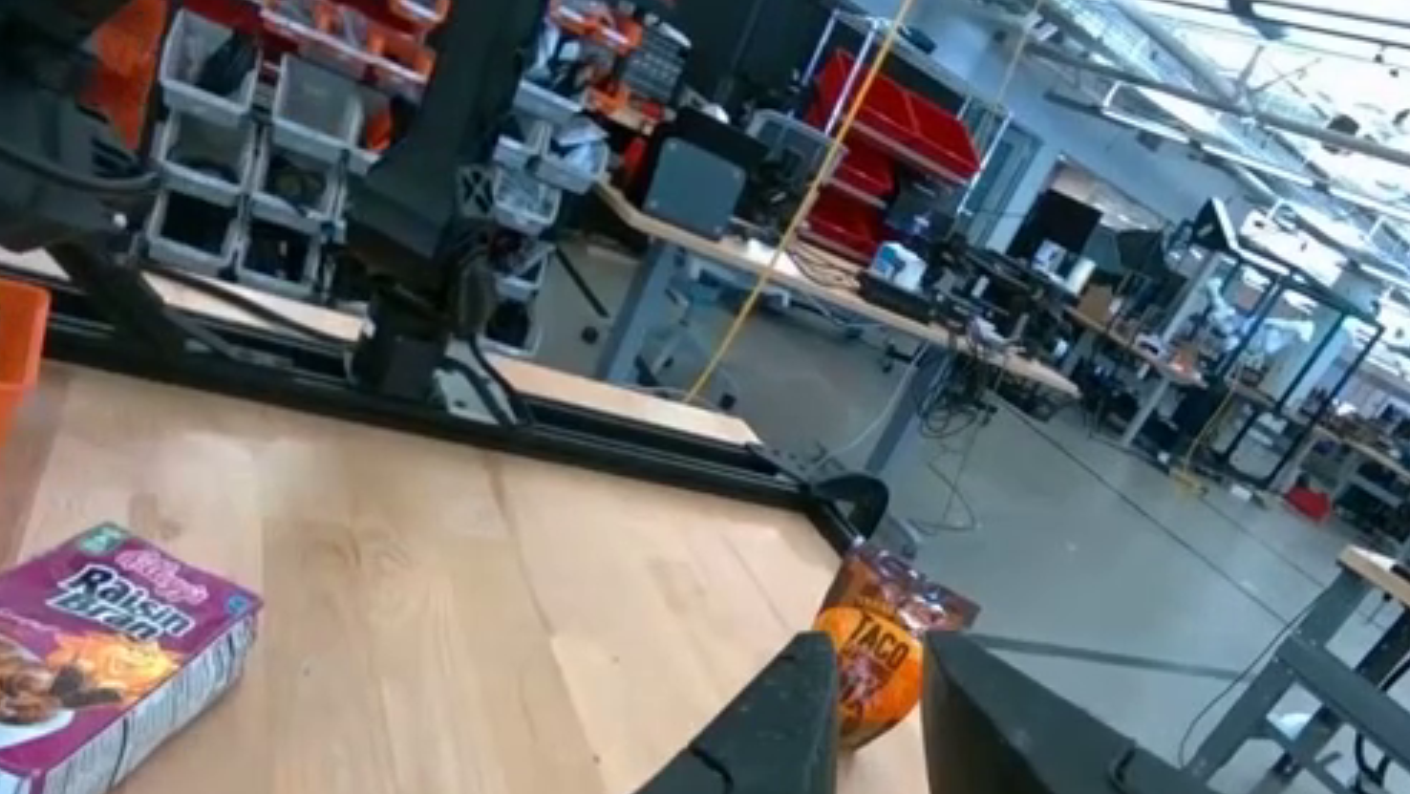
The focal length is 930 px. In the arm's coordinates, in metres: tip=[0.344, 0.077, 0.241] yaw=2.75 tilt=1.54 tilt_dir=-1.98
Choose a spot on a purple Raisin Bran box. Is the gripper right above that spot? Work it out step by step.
Purple Raisin Bran box: pixel (30, 686)
Going straight down, the gripper lands: below the image
Offset right in the image ≈ -0.189 m
Offset up in the image ≈ 0.154 m
Image right, in the arm's axes = (cos(yaw), sin(yaw)) = (cos(2.75), sin(2.75)) = (-0.924, 0.382)
Image up, in the arm's axes = (-sin(yaw), cos(yaw)) = (-0.382, -0.924)
Move = offset right · image right + offset up · image up = -0.189 · (-0.924, 0.382) + 0.154 · (-0.382, -0.924) = (0.116, -0.214) m
New position = tip + move = (0.344, 0.077) + (0.116, -0.214) = (0.460, -0.137) m
Length of the move = √(0.116² + (-0.214)²) = 0.243 m
Lined up (within 0.02 m)? 0.243 ≥ 0.02, so no
